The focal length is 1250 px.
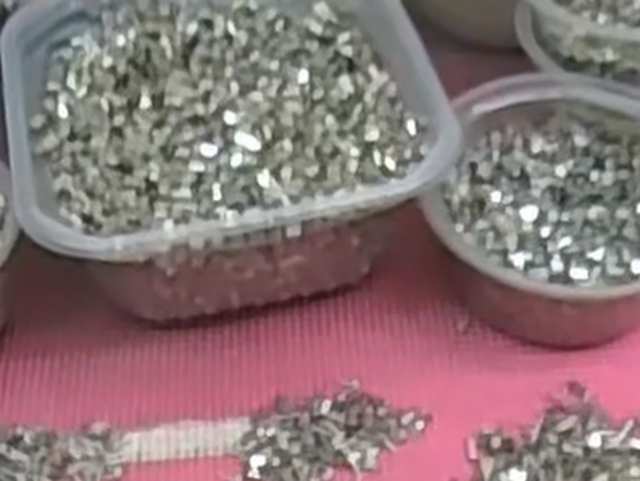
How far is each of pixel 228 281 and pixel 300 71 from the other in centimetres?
11.6

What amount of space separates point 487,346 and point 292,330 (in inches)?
3.13

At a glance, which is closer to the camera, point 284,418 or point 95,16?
point 284,418

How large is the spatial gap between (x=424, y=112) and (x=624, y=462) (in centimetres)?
15.4

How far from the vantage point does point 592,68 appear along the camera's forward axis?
529 mm

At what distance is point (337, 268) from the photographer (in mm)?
504

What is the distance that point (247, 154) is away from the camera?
490mm

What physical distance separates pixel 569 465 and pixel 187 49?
24.5cm

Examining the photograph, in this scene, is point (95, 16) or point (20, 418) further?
point (95, 16)

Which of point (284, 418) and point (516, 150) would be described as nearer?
point (284, 418)

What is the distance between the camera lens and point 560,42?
538 millimetres

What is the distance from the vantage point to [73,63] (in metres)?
0.538

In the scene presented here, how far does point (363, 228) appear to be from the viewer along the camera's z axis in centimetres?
49.5

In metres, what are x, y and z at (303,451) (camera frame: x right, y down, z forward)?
(-0.006, 0.079, 0.465)

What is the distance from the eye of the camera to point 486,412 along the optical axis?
477mm

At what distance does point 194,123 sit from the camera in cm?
52.8

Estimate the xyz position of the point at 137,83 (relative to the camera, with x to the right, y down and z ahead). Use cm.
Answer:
(-7.9, -6.8, 53.9)

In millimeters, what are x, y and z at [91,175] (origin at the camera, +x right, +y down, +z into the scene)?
(-91, -26, 492)

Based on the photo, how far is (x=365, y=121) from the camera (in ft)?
1.692

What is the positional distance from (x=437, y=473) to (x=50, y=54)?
246 millimetres

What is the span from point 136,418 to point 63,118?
0.422ft
